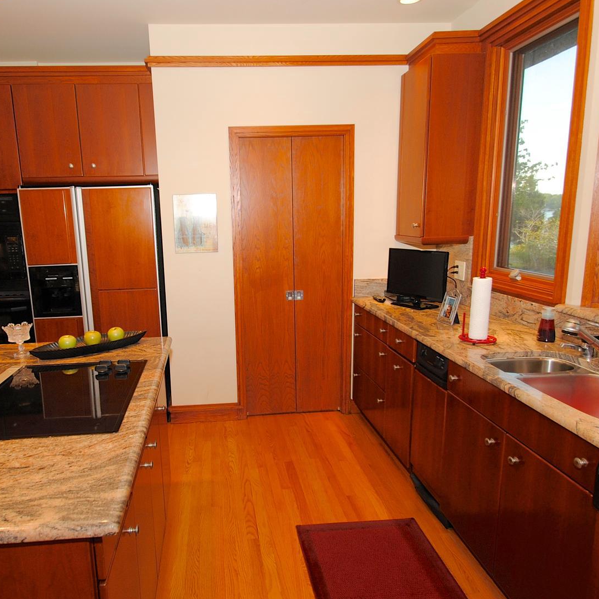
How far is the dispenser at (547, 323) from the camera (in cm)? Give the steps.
Opposite edges: (548, 308), (545, 342)
True size ≈ 15.5 cm
Size in pixels = √((548 − 545)² + (342 − 308)²) = 34 px
Focal length ≈ 470 px
Depth = focal length × true size ÷ size in pixels = 470 × 15.5 ÷ 34 = 214.3 cm
